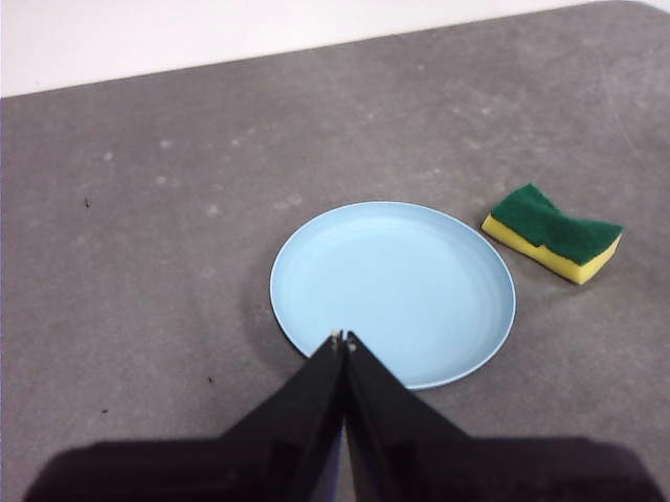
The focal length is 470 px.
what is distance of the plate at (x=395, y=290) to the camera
Maybe 41.6cm.

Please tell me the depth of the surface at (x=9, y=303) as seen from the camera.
40.4cm from the camera.

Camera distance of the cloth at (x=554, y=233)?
About 43.8cm.

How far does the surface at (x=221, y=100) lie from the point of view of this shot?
About 65.6cm.

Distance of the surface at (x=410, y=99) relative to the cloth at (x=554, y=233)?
Close to 31.6cm.

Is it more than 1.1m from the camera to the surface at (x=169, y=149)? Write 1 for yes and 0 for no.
0

